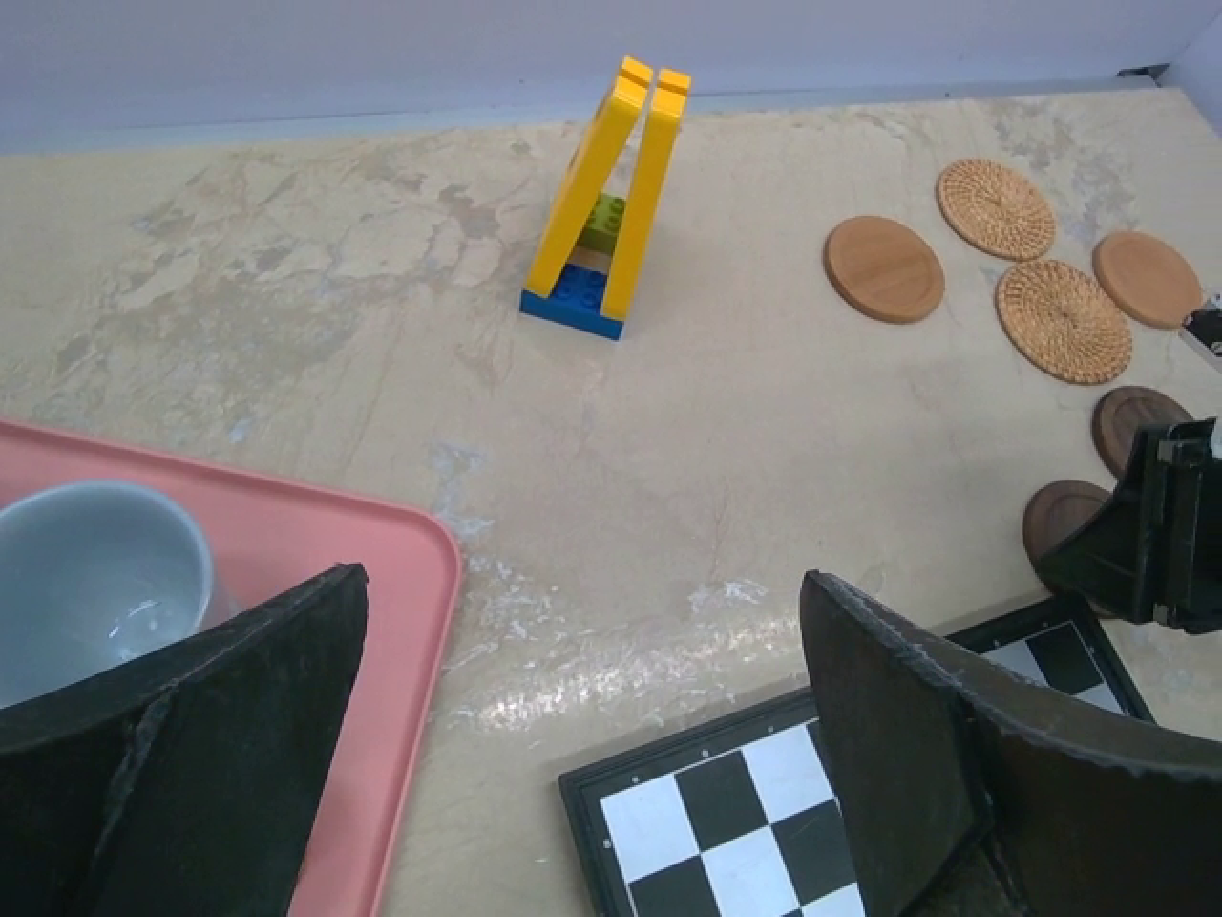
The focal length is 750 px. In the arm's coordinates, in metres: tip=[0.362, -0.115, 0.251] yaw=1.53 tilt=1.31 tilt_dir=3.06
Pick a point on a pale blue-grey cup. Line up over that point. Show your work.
Pale blue-grey cup: pixel (96, 564)
Where the gripper would land: (520, 736)
Gap right in the picture ≈ -0.179 m
Gap up in the picture ≈ 0.057 m
Picture right, in the arm's axes = (cos(yaw), sin(yaw)) = (cos(1.53), sin(1.53)) = (0.041, 0.999)
Picture up, in the arm's axes = (-sin(yaw), cos(yaw)) = (-0.999, 0.041)
Move = gap right * picture right + gap up * picture up = -0.179 * (0.041, 0.999) + 0.057 * (-0.999, 0.041) = (-0.064, -0.176) m
Target = tip + move = (0.362, -0.115) + (-0.064, -0.176) = (0.298, -0.291) m
Distance to move = sqrt((-0.064)^2 + (-0.176)^2) = 0.187 m
Lined up before moving (within 0.02 m)? 0.187 >= 0.02, so no
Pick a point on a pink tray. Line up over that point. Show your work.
Pink tray: pixel (411, 574)
Where the gripper would land: (520, 736)
Gap right in the picture ≈ -0.059 m
Gap up in the picture ≈ 0.077 m
Picture right, in the arm's axes = (cos(yaw), sin(yaw)) = (cos(1.53), sin(1.53)) = (0.041, 0.999)
Picture up, in the arm's axes = (-sin(yaw), cos(yaw)) = (-0.999, 0.041)
Move = gap right * picture right + gap up * picture up = -0.059 * (0.041, 0.999) + 0.077 * (-0.999, 0.041) = (-0.079, -0.056) m
Target = tip + move = (0.362, -0.115) + (-0.079, -0.056) = (0.283, -0.171) m
Distance to move = sqrt((-0.079)^2 + (-0.056)^2) = 0.097 m
Lined up before moving (within 0.02 m)? 0.097 >= 0.02, so no
